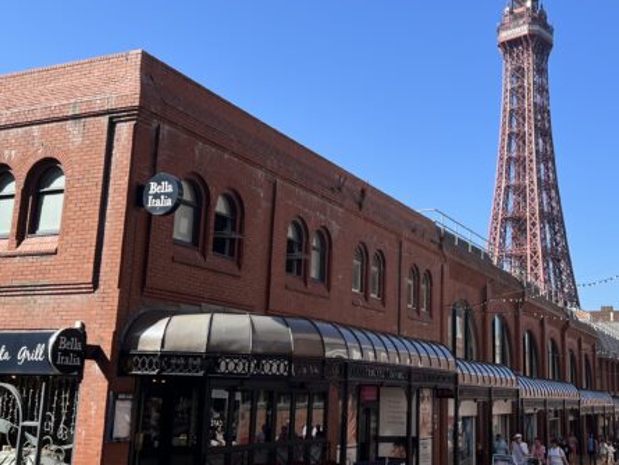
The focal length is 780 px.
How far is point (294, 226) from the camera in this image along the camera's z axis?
1949cm

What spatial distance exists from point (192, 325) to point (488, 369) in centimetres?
1331

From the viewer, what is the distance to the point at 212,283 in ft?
53.1

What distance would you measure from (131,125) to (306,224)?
6.40 metres

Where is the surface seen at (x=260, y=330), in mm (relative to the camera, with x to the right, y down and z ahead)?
(-840, 1717, 13949)

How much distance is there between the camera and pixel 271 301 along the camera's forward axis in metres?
18.0

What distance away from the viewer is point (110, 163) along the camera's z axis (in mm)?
14550

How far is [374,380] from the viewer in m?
16.9

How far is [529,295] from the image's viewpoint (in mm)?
35391

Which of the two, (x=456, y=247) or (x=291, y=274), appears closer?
(x=291, y=274)

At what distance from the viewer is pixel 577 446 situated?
37.1 m

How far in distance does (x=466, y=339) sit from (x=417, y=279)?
5.18 meters

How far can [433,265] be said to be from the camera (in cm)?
2745

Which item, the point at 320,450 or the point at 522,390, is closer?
the point at 320,450

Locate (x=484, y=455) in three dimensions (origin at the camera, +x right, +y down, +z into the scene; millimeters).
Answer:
(6685, 8503, 29710)

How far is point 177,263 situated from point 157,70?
3694 millimetres

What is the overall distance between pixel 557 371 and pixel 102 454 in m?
32.1

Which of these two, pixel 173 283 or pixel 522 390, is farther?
pixel 522 390

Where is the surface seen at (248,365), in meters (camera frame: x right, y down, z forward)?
(-1.04, 2.29, 13.76)

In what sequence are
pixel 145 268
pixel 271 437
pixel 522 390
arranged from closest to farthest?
1. pixel 145 268
2. pixel 271 437
3. pixel 522 390

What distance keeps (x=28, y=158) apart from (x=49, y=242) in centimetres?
180

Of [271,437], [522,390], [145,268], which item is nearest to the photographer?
[145,268]

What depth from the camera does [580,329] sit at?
44909 millimetres
